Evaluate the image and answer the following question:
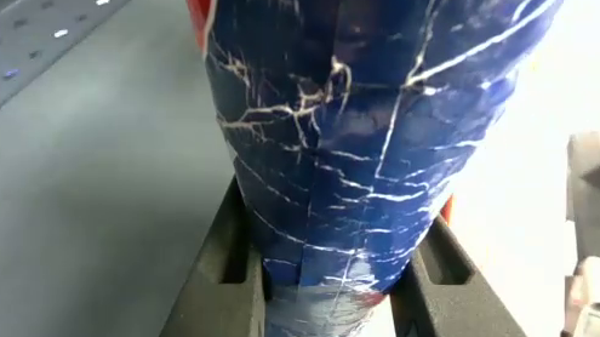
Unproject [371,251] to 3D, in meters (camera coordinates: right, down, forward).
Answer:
(0.013, 0.016, 0.075)

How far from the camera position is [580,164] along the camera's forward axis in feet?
1.617

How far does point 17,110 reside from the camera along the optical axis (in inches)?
9.48

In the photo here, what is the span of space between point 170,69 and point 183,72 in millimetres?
10

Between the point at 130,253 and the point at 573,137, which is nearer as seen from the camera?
the point at 130,253

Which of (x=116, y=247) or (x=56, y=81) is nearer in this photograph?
(x=116, y=247)

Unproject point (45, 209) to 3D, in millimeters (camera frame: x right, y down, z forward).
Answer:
(-137, 22, 209)

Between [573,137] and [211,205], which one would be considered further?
[573,137]

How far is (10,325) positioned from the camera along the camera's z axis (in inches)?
6.78

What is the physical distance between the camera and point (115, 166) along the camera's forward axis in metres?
0.230

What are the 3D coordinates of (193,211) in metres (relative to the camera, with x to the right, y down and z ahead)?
(-0.058, 0.024, 0.215)

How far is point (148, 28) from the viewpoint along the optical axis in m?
0.309

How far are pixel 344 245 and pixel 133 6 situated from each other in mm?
304

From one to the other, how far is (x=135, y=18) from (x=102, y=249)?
0.191 metres

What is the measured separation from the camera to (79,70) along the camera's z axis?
0.270 m

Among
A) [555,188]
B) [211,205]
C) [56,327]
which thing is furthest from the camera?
[555,188]

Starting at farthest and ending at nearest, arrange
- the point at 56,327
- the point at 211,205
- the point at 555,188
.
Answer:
1. the point at 555,188
2. the point at 211,205
3. the point at 56,327

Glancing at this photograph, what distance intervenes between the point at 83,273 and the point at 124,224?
0.099ft

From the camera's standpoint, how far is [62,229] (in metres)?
0.203

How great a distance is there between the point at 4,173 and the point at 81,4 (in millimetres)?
124

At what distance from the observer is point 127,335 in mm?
174

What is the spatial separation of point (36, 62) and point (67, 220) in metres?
0.109

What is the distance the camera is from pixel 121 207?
0.213 meters
